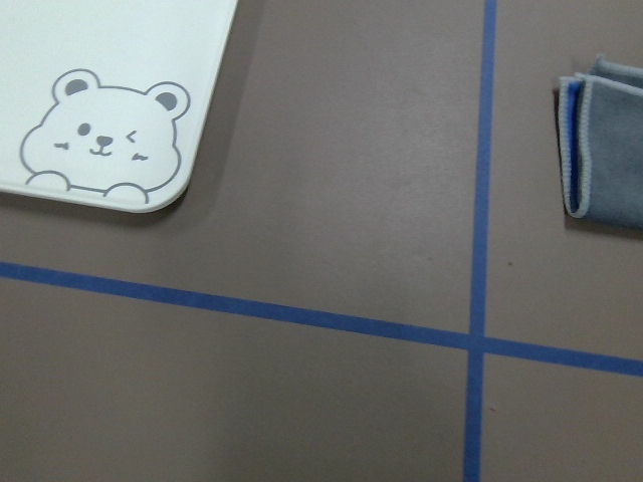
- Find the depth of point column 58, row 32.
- It's 36.9 centimeters away.
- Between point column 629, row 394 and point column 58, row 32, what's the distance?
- roughly 48.5 centimeters
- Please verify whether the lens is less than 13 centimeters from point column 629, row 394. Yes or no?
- no
